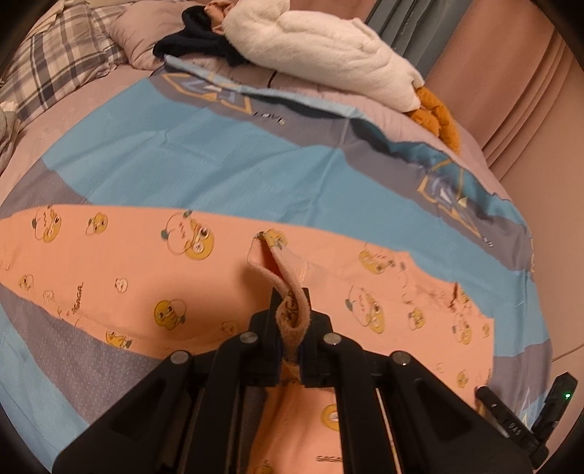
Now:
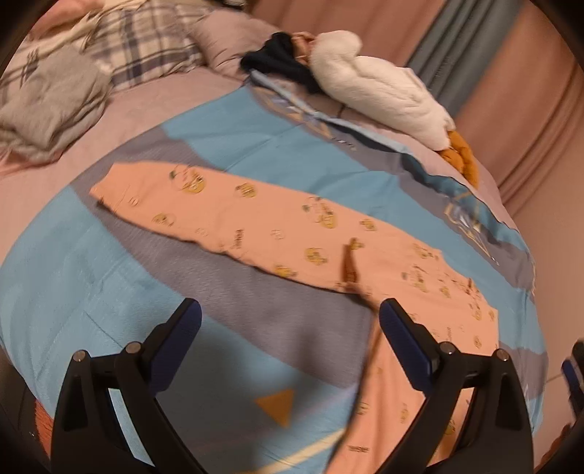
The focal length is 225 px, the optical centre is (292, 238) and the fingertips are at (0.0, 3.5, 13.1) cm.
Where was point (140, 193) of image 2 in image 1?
[11, 253]
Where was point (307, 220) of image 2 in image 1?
[167, 253]
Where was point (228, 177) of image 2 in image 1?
[84, 209]
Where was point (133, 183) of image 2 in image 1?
[7, 243]
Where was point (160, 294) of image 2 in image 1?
[31, 366]
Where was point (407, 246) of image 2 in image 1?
[350, 259]
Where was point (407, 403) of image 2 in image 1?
out of view
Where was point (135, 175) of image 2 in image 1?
[9, 232]
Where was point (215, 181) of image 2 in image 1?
[70, 219]
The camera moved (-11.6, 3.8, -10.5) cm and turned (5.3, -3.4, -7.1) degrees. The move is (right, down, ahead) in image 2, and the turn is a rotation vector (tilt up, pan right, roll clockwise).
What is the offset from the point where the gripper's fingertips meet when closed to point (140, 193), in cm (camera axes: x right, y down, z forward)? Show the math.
Match in image 1: (11, 253)
Lens distortion: too large to triangulate
Depth ≈ 20.1 cm
Right of the camera ≈ -16.7 cm
Down from the camera ≈ -5.0 cm
Offset = (right, down, depth) - fingertips = (-16.7, -5.0, 20.1) - (0.0, 3.5, 13.1) = (-16.7, -8.5, 7.0) cm
Would closing now pinch that exact spot? no
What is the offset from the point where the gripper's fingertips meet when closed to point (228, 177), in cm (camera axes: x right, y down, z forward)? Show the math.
Match in image 1: (84, 209)
Lens distortion: too large to triangulate
Depth ≈ 27.3 cm
Right of the camera ≈ -8.2 cm
Down from the camera ≈ -7.9 cm
Offset = (right, down, depth) - fingertips = (-8.2, -7.9, 27.3) - (0.0, 3.5, 13.1) = (-8.2, -11.4, 14.2) cm
Would closing now pinch that exact spot? no
